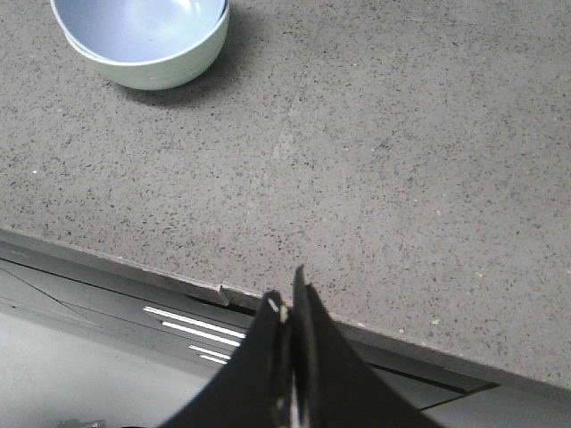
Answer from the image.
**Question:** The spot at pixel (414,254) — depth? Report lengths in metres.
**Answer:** Approximately 0.293 metres.

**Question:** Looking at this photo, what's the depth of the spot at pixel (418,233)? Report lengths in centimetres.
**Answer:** I'd estimate 30.0 centimetres.

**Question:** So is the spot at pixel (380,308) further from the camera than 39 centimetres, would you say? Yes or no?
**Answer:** No

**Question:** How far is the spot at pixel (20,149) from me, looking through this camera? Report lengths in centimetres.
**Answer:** I'd estimate 35.9 centimetres.

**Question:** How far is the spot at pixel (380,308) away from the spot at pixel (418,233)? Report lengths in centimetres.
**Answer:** About 6.1 centimetres apart.

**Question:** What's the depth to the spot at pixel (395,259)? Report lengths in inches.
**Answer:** Depth: 11.5 inches.

